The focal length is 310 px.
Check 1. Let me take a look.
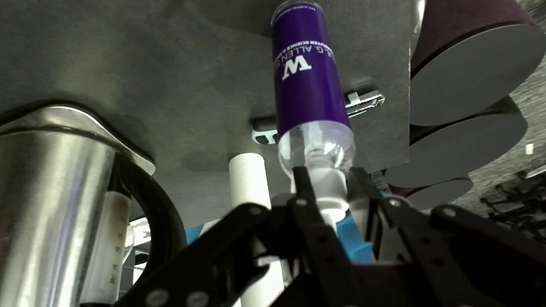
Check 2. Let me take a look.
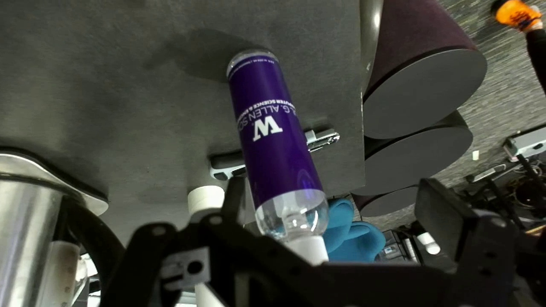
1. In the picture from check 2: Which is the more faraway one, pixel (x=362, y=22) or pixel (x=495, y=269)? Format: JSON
{"estimate": "pixel (x=362, y=22)"}
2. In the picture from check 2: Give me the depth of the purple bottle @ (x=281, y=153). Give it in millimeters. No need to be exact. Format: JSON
{"estimate_mm": 198}
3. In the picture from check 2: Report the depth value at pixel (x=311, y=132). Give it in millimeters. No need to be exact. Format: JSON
{"estimate_mm": 374}
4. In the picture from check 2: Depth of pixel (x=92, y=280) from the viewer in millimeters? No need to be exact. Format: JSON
{"estimate_mm": 805}
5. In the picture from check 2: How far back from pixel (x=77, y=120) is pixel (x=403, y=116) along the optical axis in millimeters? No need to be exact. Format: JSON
{"estimate_mm": 1033}
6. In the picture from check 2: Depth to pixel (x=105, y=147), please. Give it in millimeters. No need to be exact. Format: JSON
{"estimate_mm": 319}
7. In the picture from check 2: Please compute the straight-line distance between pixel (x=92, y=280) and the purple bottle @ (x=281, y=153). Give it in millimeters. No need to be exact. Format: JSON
{"estimate_mm": 834}
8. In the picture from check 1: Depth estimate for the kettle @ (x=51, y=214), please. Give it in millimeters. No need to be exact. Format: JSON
{"estimate_mm": 285}
